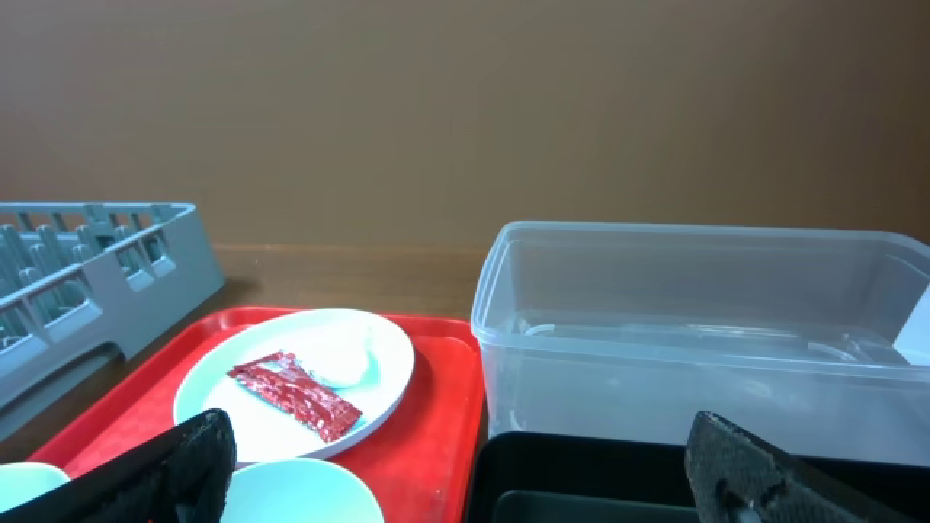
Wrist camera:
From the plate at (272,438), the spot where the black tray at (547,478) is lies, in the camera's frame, 19 centimeters right, 1 centimeter down and 5 centimeters back.
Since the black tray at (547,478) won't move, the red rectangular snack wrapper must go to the right in the image to meet it.
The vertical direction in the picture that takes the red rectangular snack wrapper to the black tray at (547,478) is down.
